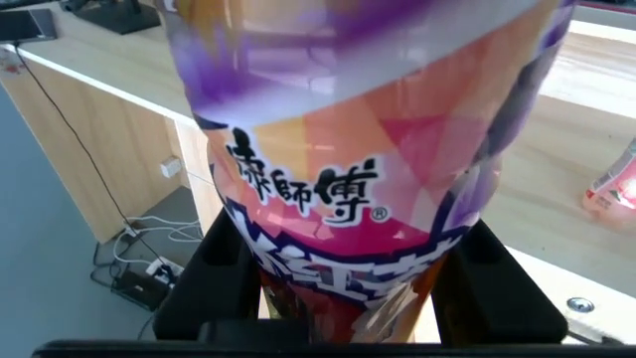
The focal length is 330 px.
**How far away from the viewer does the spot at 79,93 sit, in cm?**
107.4

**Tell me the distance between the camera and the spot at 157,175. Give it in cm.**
147.3

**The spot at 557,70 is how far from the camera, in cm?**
59.2

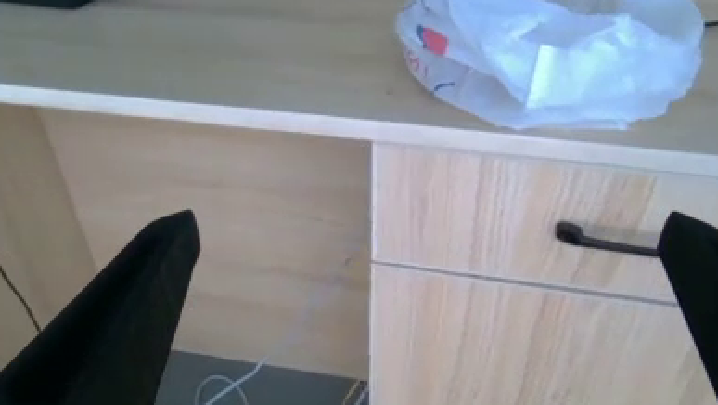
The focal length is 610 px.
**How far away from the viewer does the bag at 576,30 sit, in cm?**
40.9

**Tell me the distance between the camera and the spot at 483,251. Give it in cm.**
54.4

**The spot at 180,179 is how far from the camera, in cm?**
116.2

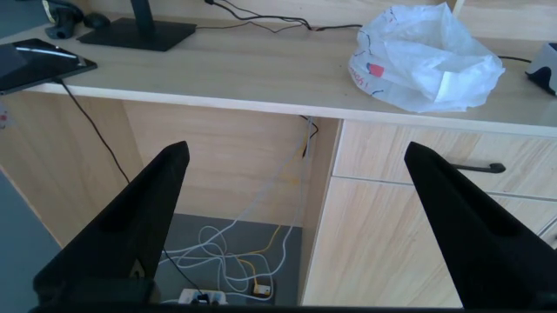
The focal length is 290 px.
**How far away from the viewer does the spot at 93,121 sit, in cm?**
92.2

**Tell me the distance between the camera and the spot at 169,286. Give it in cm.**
115.6

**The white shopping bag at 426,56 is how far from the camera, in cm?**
40.6

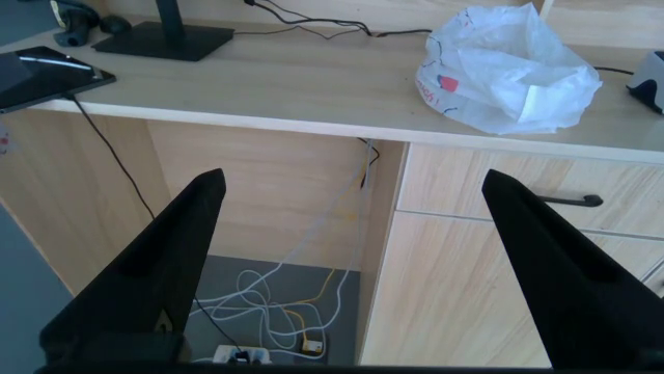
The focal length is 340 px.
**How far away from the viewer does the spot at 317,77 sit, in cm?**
59.2

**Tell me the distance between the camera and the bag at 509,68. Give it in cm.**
40.6

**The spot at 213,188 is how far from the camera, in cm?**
12.3

